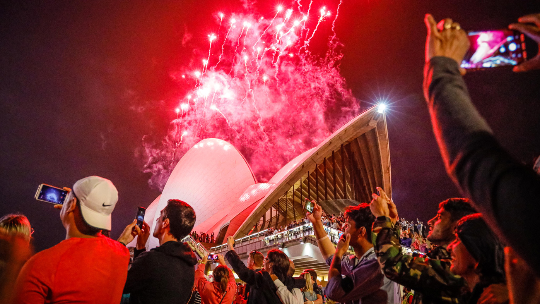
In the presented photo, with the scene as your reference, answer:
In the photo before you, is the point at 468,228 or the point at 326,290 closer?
the point at 468,228

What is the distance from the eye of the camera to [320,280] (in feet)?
43.4

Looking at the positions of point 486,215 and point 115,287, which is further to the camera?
point 115,287

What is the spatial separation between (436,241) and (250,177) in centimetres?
2750

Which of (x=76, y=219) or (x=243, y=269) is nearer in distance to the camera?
(x=76, y=219)

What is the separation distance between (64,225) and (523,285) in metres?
1.84

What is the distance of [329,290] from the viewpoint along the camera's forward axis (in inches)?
76.9

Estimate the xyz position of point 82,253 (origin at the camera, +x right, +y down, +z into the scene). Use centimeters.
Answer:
(-86, 46, 135)

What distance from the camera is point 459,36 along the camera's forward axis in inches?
31.0

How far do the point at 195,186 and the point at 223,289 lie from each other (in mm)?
26907

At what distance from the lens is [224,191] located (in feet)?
93.1

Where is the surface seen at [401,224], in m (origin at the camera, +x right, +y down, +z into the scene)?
(5.36, 2.94, 12.10)

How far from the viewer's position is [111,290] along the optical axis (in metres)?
1.42

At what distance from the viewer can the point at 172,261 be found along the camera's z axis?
1.88 meters

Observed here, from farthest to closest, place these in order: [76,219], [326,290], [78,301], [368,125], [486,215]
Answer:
[368,125], [326,290], [76,219], [78,301], [486,215]

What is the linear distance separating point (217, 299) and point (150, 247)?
29099 mm

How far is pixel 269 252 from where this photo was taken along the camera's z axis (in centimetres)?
300

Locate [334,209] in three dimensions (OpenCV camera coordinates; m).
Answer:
(5.40, 4.86, 24.98)

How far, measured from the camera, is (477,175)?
1.75 ft

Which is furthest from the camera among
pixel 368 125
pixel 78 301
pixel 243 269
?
pixel 368 125

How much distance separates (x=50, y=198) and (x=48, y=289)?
858 millimetres

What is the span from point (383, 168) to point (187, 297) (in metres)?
21.1

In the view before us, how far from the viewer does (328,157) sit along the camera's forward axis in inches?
816
